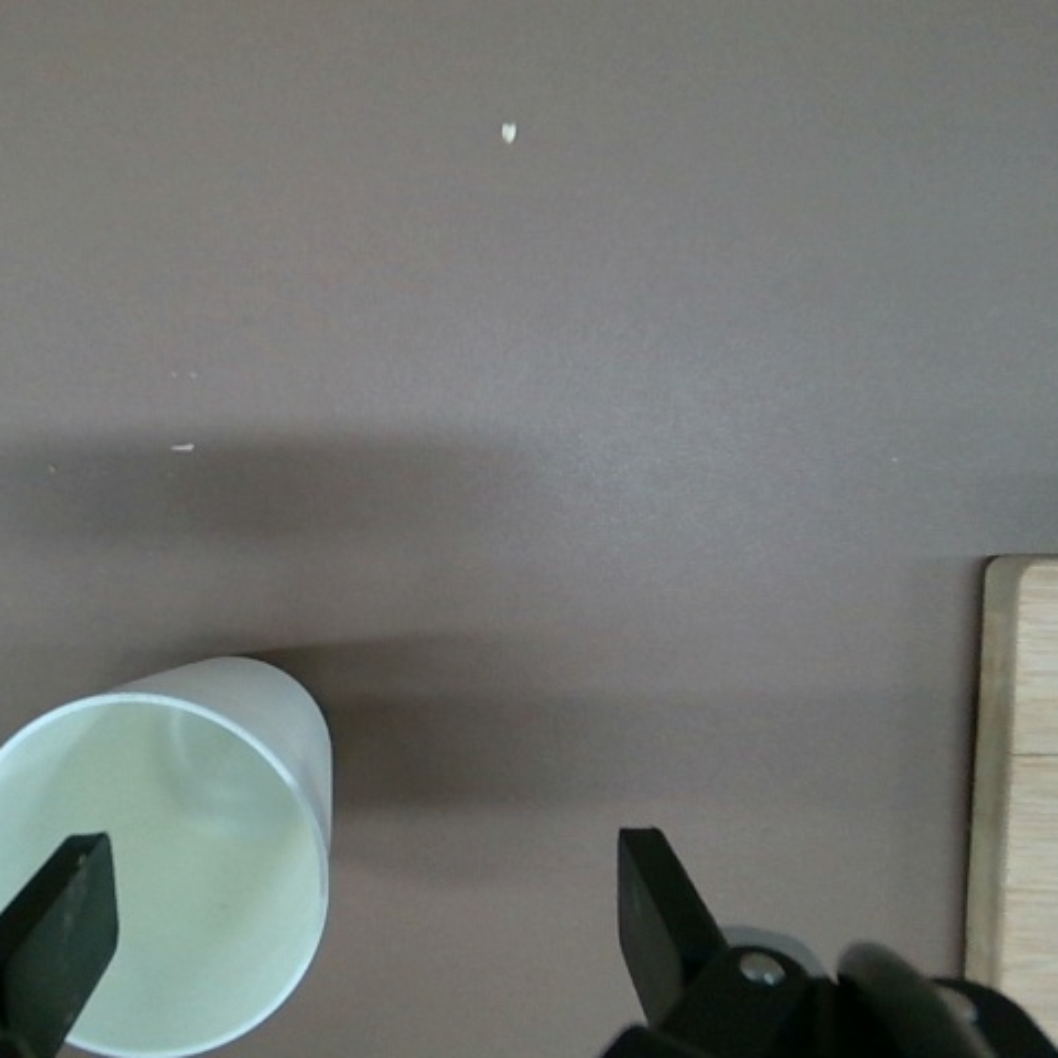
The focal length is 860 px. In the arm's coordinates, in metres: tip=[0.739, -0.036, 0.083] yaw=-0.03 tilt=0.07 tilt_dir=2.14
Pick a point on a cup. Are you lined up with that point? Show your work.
Cup: pixel (199, 761)
Spot straight below the gripper: (394, 724)
Error right in the picture ~ -0.057 m
Error up in the picture ~ -0.010 m
Picture right, in the arm's axes = (cos(yaw), sin(yaw)) = (cos(-0.03), sin(-0.03)) = (1.000, -0.030)
Picture up, in the arm's axes = (-sin(yaw), cos(yaw)) = (0.030, 1.000)
Move = error right * picture right + error up * picture up = -0.057 * (1.000, -0.030) + (-0.010) * (0.030, 1.000) = (-0.057, -0.008) m
Target = tip + move = (0.739, -0.036) + (-0.057, -0.008) = (0.682, -0.044) m
Distance to move = sqrt((-0.057)**2 + (-0.008)**2) = 0.058 m
Lined up (within 0.02 m)? 0.058 >= 0.02, so no
